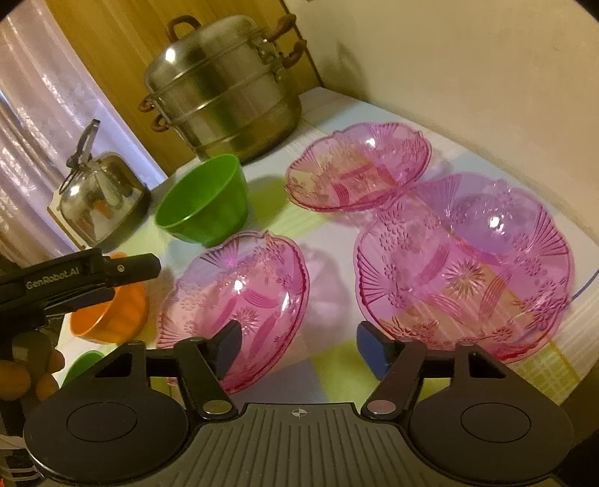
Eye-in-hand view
### Guess how far the bigger pink plate at (464, 270) is from the lens. Report lengths in cm. Roughly is fine. Leave out the unit.
21

### Guess how far the spot at (308, 474) is from the lens. Report lengths in cm. Roughly is fine. Leave out the unit.
4

### Guess how far the spot at (482, 78) is from the lens. Report lengths in cm. Roughly is fine. Leave out the unit.
21

### Guess how far the spot at (278, 259) is from the lens. Report lengths in cm. Roughly is fine. Leave out the unit.
29

### Guess how far the spot at (365, 215) is from the lens. Report lengths in cm. Roughly is fine. Leave out the unit.
31

